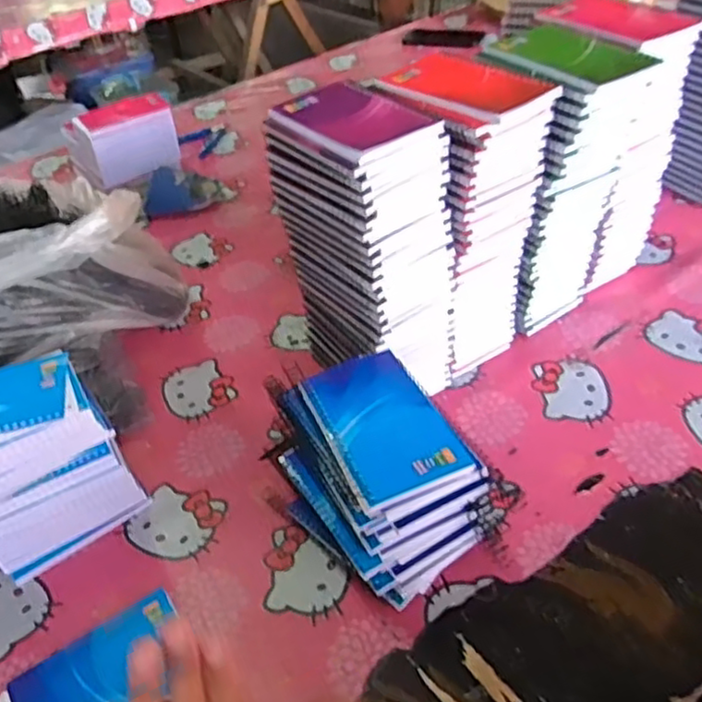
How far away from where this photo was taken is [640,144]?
2.208 feet

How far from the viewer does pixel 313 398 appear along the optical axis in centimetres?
54.1

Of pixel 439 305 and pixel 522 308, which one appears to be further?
pixel 522 308

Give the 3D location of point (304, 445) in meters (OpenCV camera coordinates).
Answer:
(-0.039, 0.076, 0.549)

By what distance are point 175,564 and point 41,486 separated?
0.429 ft

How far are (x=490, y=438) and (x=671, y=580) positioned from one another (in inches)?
7.50

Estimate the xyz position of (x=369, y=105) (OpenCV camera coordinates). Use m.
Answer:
(0.013, -0.200, 0.559)

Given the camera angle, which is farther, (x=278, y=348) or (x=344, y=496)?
(x=278, y=348)

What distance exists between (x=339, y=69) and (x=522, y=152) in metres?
0.993

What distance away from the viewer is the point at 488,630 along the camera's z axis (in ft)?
1.744

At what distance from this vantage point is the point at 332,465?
0.518 m

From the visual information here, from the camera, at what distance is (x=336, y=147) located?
0.510m

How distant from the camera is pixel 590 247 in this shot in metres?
0.757

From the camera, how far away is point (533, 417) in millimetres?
690

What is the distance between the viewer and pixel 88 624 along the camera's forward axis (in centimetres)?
54.7

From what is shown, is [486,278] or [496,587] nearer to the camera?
[496,587]

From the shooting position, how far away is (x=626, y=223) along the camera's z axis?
2.571 ft

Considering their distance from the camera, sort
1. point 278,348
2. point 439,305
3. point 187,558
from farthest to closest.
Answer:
point 278,348 > point 439,305 > point 187,558

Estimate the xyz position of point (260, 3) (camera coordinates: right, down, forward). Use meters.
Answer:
(-0.346, -1.299, 2.522)

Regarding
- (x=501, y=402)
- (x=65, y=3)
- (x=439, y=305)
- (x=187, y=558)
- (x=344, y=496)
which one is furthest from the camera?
(x=65, y=3)

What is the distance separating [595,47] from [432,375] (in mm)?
333

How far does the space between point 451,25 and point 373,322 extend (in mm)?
1298

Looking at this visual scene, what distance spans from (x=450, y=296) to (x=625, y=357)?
0.233 m
